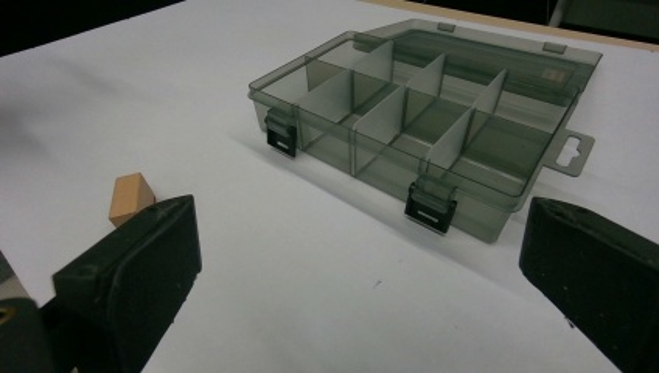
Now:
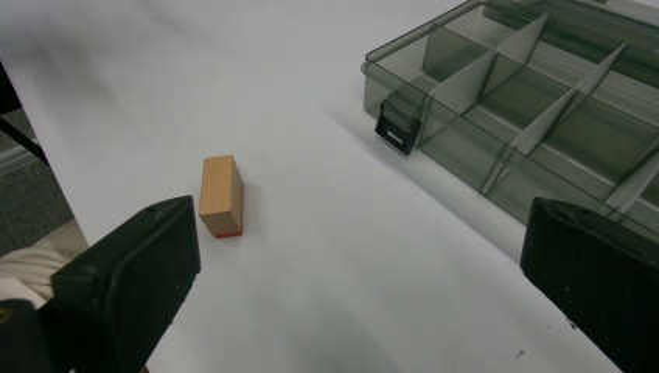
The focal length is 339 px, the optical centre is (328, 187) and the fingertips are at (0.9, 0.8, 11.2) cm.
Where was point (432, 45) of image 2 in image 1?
[311, 74]
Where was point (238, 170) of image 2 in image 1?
[148, 185]
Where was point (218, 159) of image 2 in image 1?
[128, 177]
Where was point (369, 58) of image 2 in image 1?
[252, 87]
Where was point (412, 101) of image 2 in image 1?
[285, 112]
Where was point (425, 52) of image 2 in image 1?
[306, 80]
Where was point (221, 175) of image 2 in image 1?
[130, 189]
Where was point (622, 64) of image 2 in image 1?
[454, 70]
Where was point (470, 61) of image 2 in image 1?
[329, 78]
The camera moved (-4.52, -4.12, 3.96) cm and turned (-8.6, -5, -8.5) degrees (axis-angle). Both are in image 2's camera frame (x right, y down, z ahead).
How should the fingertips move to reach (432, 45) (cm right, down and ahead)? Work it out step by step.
Same point in image 1: (311, 74)
Lens distortion: small
With the camera's turn undone = (311, 74) rotated by (8.6, 5, 8.5) degrees = (362, 15)
Parallax in x = 362 - 432 = -70 px
Pixels from centre = 362 - 328 = 34 px
Depth = (focal length × move right - pixels from centre × move ahead) / parallax = (339 × (-4.52) - 34 × 3.96) / (-70) = (-1532.28 - 134.64) / (-70) = -1666.92 / (-70) = 23.8 cm
Right of the camera = (x - centre x) × depth / focal length = (432 - 328) × 23.8 / 339 = 7.3 cm
Down from the camera = (y - centre y) × depth / focal length = (45 - 187) × 23.8 / 339 = -10.0 cm
Offset = (right, down, depth) - fingertips = (7.3, -10.0, 23.8) - (0.9, 0.8, 11.2) = (6.4, -10.8, 12.6) cm
Between the fingers? no
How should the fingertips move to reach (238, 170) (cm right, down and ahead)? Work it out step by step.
Same point in image 1: (148, 185)
Lens distortion: small
With the camera's turn undone = (148, 185) rotated by (8.6, 5, 8.5) degrees = (187, 111)
Parallax in y = 111 - 170 = -59 px
Pixels from centre = 111 - 187 = -76 px
Depth = (focal length × move down - pixels from centre × move ahead) / parallax = (339 × (-4.12) - (-76) × 3.96) / (-59) = (-1396.68 - (-300.96)) / (-59) = -1095.72 / (-59) = 18.6 cm
Right of the camera = (x - centre x) × depth / focal length = (238 - 328) × 18.6 / 339 = -4.9 cm
Down from the camera = (y - centre y) × depth / focal length = (170 - 187) × 18.6 / 339 = -0.9 cm
Offset = (right, down, depth) - fingertips = (-4.9, -0.9, 18.6) - (0.9, 0.8, 11.2) = (-5.8, -1.7, 7.4) cm
Between the fingers? no
